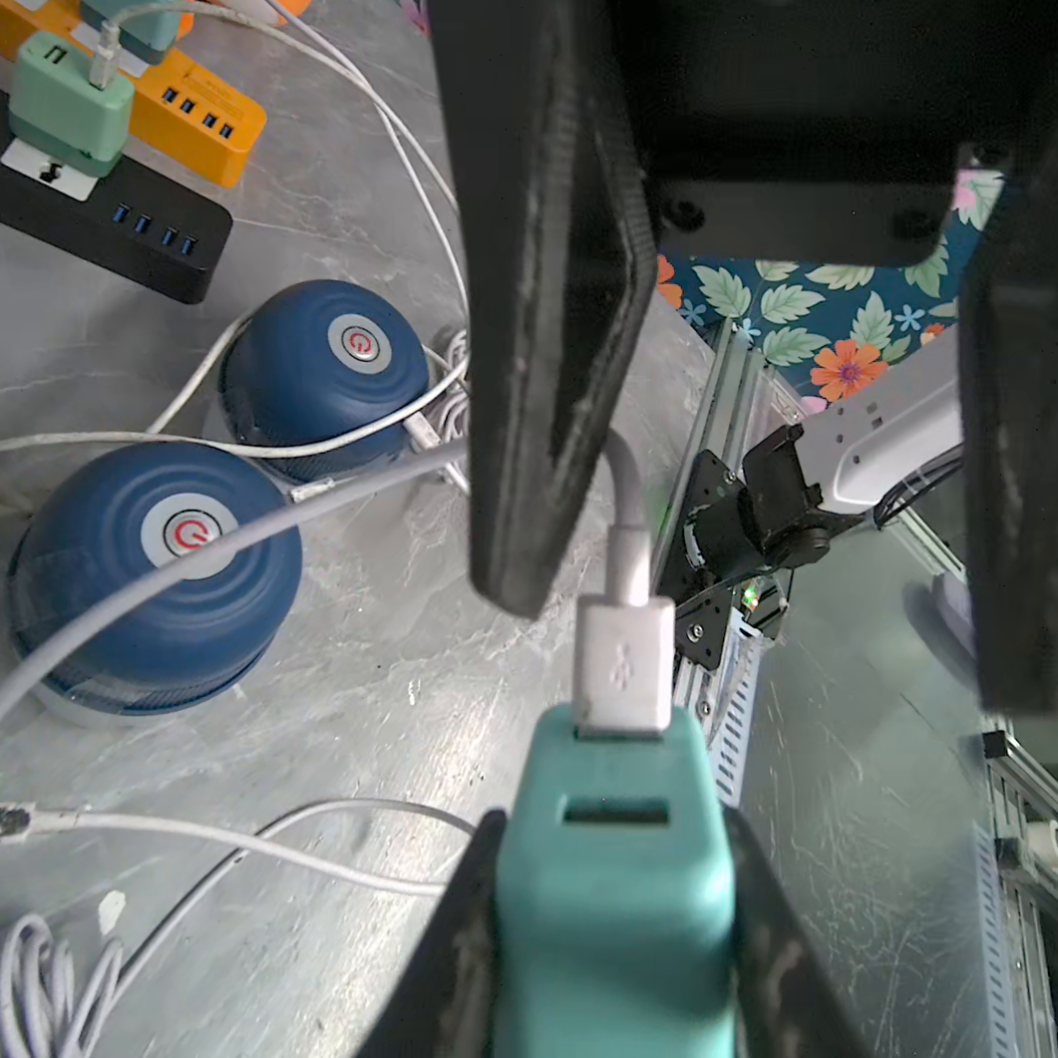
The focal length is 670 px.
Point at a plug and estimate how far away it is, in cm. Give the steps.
Position in the image: (69, 117)
Edges: (44, 153), (87, 69)
Size in the image = √((87 − 44)² + (153 − 69)²) = 94 px
Physical size ≈ 4.7 cm
Distance = focal length × physical size / size in the image = 670 × 4.7 / 94 = 33.5 cm
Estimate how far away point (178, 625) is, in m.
0.22
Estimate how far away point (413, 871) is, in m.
0.34
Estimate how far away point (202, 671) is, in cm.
23.3
